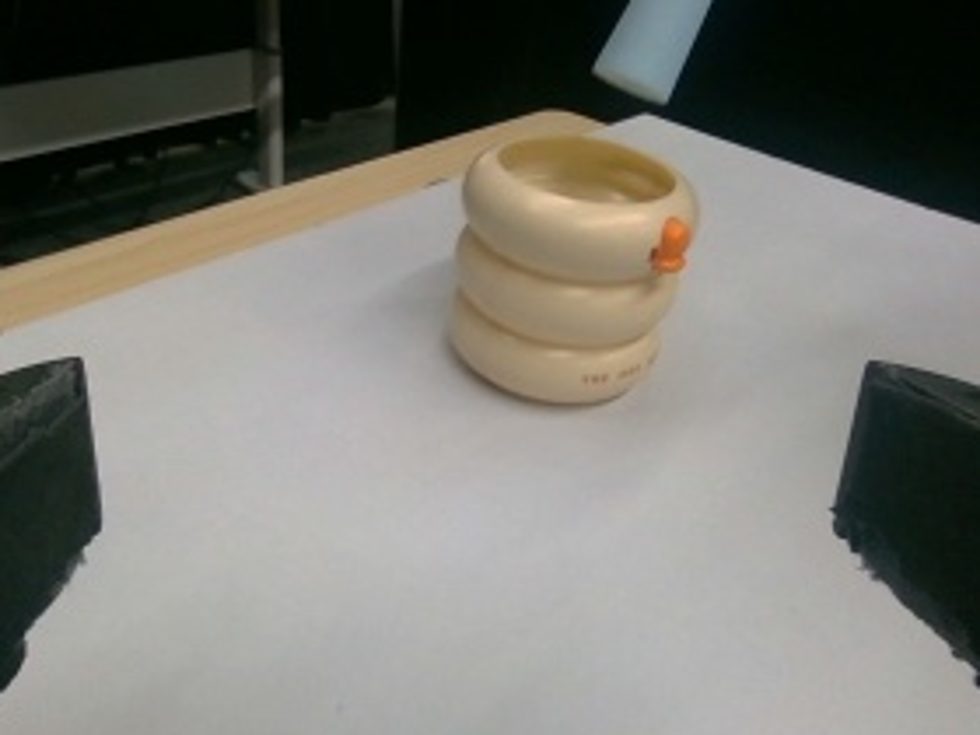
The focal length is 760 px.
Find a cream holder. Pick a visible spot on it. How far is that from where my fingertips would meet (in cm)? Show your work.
Where the fingertips would meet: pixel (468, 379), depth: about 11.2 cm
Cream holder: pixel (582, 211), depth: about 29.7 cm
Forward = object depth - fingertip depth = 29.7 - 11.2 = 18.5 cm
Right of the fingertips: about 6.3 cm
Down from the fingertips: about -5.5 cm
Straight-line distance = sqrt(forward^2 + right^2 + down^2) = sqrt(18.5^2 + 6.3^2 + (-5.5)^2) = 20.3 cm
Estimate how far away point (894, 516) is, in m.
0.08
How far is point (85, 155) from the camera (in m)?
1.96
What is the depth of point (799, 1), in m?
0.73
